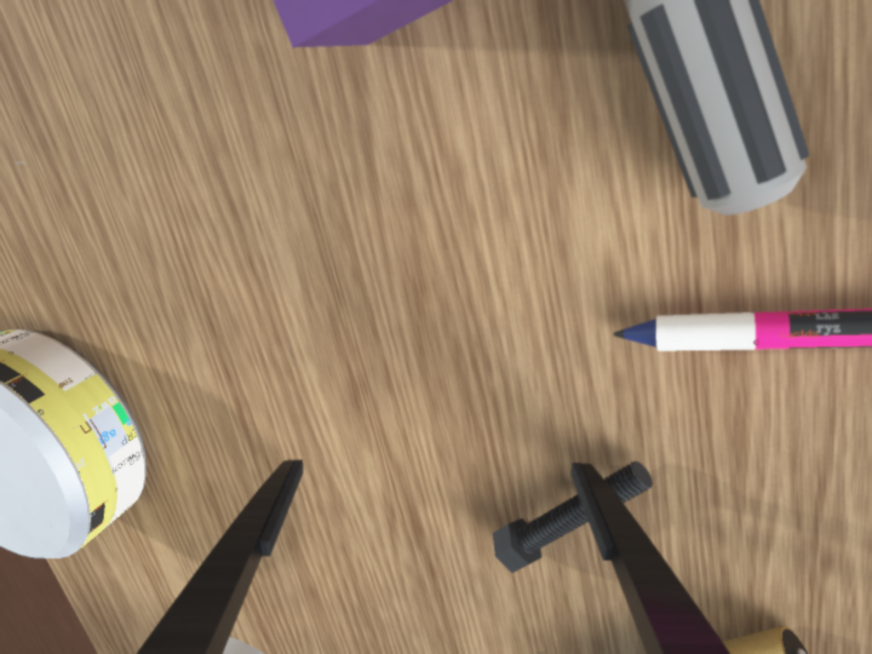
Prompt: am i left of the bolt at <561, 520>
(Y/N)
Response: Y.

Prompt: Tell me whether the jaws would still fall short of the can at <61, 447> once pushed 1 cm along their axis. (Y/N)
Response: Y.

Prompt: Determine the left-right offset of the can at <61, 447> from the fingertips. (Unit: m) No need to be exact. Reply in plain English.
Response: With respect to the gripper tips, the lateral displacement of the can at <61, 447> is 0.12 m left.

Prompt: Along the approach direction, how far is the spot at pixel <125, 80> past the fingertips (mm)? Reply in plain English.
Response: Along the gripper's pointing direction, the spot at pixel <125, 80> lies ahead of the fingertips by 38 mm.

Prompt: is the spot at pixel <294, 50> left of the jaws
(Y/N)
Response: Y.

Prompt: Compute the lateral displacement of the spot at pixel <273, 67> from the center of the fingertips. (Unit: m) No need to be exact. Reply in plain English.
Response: The TCP must translate sideways to align with the spot at pixel <273, 67>, by 0.04 m left.

